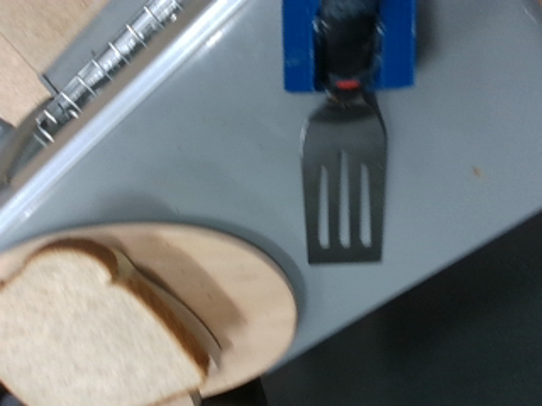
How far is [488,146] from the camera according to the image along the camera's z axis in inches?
10.14

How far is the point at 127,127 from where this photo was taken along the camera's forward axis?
10.44 inches

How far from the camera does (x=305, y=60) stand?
19.7cm

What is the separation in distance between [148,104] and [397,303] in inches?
13.73

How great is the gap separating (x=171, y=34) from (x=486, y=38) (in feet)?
0.482

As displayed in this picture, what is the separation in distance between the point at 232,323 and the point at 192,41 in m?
0.155

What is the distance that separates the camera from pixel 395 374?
1.504ft

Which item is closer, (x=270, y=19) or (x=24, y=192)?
(x=270, y=19)

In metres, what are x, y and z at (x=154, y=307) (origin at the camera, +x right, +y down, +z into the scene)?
(-0.059, 0.050, 0.246)

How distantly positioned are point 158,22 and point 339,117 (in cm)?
19.2

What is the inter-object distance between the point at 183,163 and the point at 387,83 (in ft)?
0.392

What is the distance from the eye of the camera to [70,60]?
43.1 cm

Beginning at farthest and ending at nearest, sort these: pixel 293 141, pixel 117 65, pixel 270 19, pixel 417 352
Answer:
pixel 417 352 → pixel 117 65 → pixel 293 141 → pixel 270 19

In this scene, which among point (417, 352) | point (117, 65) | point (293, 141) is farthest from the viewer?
point (417, 352)

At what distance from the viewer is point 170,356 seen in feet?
0.828

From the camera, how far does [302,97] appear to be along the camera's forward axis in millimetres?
251

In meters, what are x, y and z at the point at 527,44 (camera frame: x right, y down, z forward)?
(0.112, -0.070, 0.235)

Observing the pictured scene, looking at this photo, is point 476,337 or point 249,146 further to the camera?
point 476,337

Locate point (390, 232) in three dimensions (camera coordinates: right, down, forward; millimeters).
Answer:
(61, 17, 284)

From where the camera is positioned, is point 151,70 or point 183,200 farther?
point 183,200

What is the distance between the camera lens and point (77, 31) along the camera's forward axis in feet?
1.599

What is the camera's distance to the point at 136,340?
25.1 cm

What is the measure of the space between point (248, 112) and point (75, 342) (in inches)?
5.56
